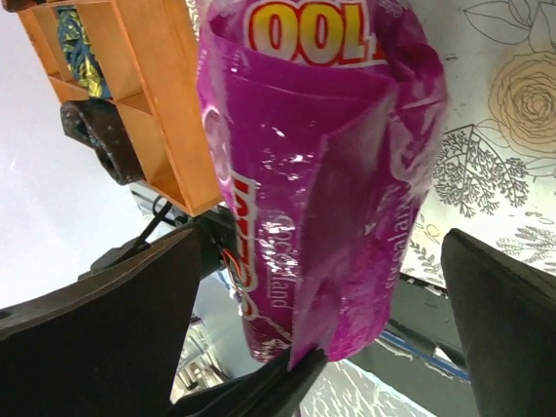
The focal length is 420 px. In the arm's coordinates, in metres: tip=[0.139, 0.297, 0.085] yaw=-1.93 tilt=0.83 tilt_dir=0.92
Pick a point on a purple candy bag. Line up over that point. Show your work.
Purple candy bag: at (320, 85)
Going straight down, the gripper lands at: (321, 239)
Error right in the picture ~ 0.012 m
Error up in the picture ~ 0.065 m
Picture right, in the arm's axes = (cos(yaw), sin(yaw)) = (cos(-1.93), sin(-1.93)) = (-0.352, -0.936)
Picture up, in the arm's axes = (-sin(yaw), cos(yaw)) = (0.936, -0.352)
Move = error right * picture right + error up * picture up = 0.012 * (-0.352, -0.936) + 0.065 * (0.936, -0.352) = (0.057, -0.034) m
Target = tip + move = (0.139, 0.297) + (0.057, -0.034) = (0.196, 0.263) m
Distance to move = sqrt(0.057**2 + (-0.034)**2) = 0.066 m
Lined up before moving (within 0.02 m)? 0.066 >= 0.02, so no
